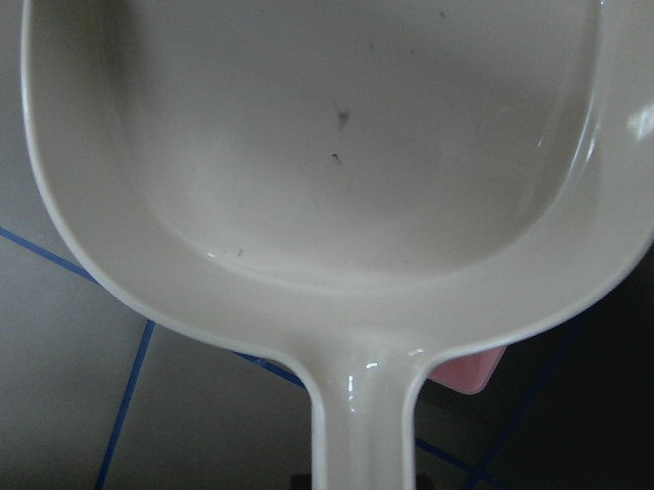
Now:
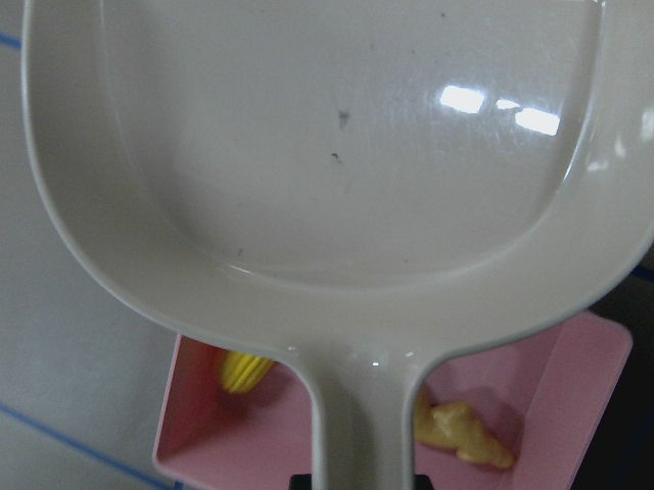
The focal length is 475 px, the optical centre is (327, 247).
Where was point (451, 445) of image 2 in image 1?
hidden
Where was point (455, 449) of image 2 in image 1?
hidden
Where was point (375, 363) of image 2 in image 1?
moved
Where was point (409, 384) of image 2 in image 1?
moved
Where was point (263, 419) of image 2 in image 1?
hidden
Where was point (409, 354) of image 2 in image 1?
moved
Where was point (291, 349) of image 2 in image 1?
moved
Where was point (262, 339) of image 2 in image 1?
moved
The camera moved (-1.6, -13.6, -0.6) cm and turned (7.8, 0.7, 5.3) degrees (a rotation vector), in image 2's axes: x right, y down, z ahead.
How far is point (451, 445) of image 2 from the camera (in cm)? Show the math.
Match in image 1: hidden, so can't triangulate
Depth by eye ≈ 44.7 cm
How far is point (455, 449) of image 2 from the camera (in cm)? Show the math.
Match in image 1: hidden, so can't triangulate
Depth by eye ≈ 45.2 cm
